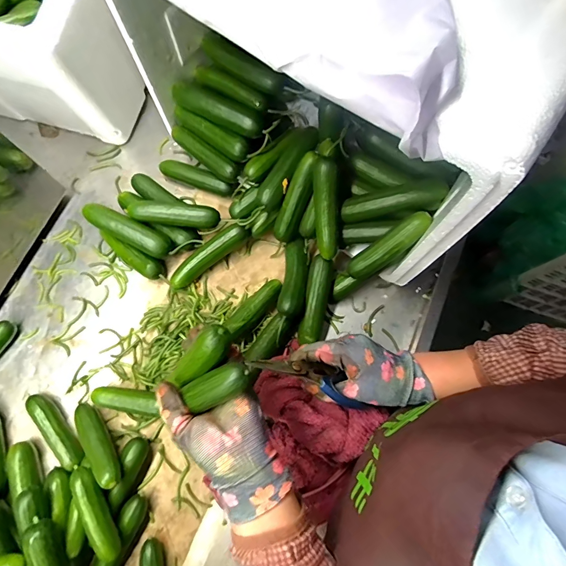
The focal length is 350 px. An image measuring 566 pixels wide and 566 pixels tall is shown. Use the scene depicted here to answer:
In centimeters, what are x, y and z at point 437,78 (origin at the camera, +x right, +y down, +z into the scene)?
(10.2, -13.5, 23.4)

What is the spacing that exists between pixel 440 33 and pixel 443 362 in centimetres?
29.8

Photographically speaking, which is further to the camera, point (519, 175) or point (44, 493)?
point (44, 493)

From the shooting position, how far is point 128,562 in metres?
0.423

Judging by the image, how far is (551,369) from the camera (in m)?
0.331

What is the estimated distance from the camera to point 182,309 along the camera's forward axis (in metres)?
0.509

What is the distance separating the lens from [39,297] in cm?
52.2

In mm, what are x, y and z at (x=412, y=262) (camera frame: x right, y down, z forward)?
(153, -24, 416)

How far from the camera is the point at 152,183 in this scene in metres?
0.543

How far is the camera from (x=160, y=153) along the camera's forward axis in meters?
0.587

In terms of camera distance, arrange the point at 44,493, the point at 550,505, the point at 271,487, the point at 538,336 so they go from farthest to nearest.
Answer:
the point at 44,493 > the point at 538,336 > the point at 271,487 > the point at 550,505

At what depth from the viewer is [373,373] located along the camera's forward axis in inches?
13.91

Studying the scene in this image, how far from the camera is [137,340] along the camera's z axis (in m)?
0.500

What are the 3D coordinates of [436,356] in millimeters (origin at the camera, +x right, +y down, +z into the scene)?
(170, 81, 390)

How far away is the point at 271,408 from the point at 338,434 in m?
0.080

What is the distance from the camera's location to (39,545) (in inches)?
14.68

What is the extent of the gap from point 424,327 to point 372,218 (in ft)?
0.589

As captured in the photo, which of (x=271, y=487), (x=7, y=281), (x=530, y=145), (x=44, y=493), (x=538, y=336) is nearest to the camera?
(x=530, y=145)

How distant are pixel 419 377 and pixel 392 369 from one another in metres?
0.030

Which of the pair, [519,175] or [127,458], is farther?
[127,458]

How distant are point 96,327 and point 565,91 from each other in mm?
568

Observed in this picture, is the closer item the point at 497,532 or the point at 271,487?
the point at 497,532

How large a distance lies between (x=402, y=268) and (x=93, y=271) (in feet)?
1.446
